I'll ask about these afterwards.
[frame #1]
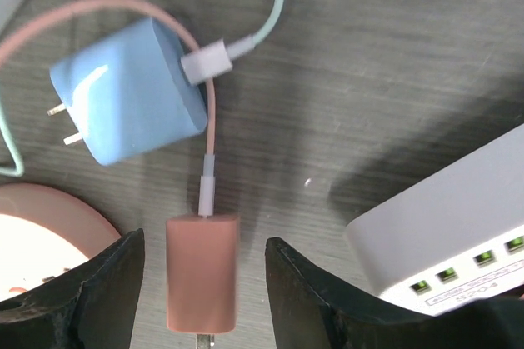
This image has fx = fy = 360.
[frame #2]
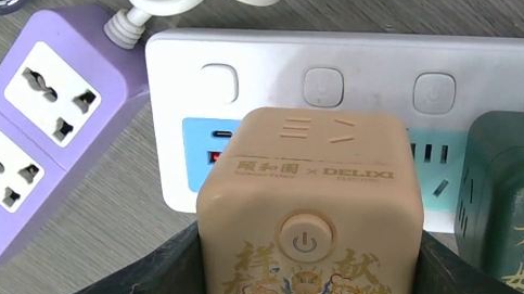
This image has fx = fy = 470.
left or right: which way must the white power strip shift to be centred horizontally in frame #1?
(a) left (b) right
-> (a)
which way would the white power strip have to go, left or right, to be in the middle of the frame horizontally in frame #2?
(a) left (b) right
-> (a)
